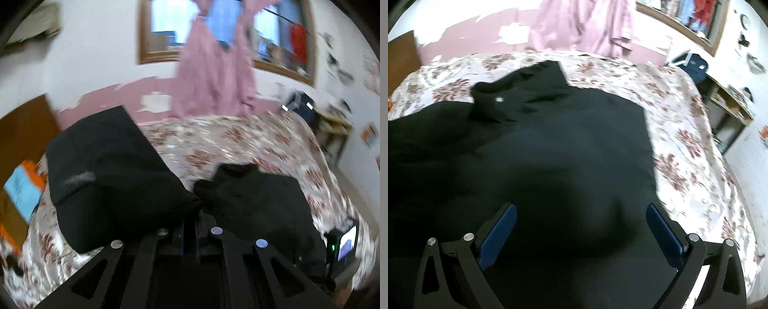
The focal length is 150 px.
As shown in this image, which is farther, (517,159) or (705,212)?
(705,212)

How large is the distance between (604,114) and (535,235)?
0.715 ft

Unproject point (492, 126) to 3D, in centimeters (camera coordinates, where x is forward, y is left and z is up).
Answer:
(26.2, 16.3, 5.5)

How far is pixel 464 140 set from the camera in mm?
226

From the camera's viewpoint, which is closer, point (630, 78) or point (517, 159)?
point (517, 159)

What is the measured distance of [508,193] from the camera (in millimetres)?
174

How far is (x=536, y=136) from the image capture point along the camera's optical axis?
0.236 meters

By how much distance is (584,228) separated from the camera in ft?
0.498

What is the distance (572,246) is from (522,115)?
0.778 ft

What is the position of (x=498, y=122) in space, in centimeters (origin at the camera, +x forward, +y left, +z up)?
(27.0, 15.5, 6.3)

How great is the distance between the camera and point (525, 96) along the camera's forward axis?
27.7 cm

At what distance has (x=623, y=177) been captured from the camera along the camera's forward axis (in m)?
0.202

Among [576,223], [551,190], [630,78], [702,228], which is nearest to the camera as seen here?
[576,223]

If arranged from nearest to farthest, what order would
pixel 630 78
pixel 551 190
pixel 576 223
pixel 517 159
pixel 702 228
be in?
pixel 576 223
pixel 551 190
pixel 517 159
pixel 702 228
pixel 630 78

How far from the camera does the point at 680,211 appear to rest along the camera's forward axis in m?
0.236

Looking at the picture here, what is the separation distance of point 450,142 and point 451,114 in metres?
0.088

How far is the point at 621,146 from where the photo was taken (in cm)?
23.6

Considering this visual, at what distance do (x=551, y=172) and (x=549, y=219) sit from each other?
61mm

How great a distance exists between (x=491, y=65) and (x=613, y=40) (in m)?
0.732

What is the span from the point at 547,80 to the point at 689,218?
1.351 ft

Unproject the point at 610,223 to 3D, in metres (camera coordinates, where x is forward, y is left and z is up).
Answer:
(0.159, -0.037, -0.077)

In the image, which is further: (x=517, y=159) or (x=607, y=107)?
(x=607, y=107)

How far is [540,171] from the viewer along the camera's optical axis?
194 mm
